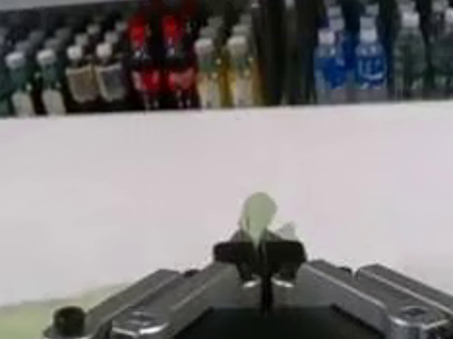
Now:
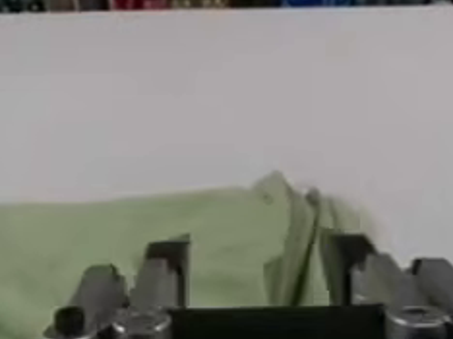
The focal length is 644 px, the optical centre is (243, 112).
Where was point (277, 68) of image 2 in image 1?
[312, 186]
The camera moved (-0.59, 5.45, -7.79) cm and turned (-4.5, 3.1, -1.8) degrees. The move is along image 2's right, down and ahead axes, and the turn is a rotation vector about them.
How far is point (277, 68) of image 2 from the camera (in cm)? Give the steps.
In image 1: (312, 186)
Lens distortion: small
With the camera's turn undone = (312, 186) rotated by (4.5, -3.1, 1.8) degrees = (275, 136)
Disparity in y = 136 - 68 = 68 px
Pixels from centre = 136 - 112 = 24 px
Depth = (focal length · move down - pixels from centre · move ahead) / disparity = (644 · 5.45 - 24 · (-7.79)) / 68 = (3509.8 - (-186.96)) / 68 = 3696.76 / 68 = 54.4 cm
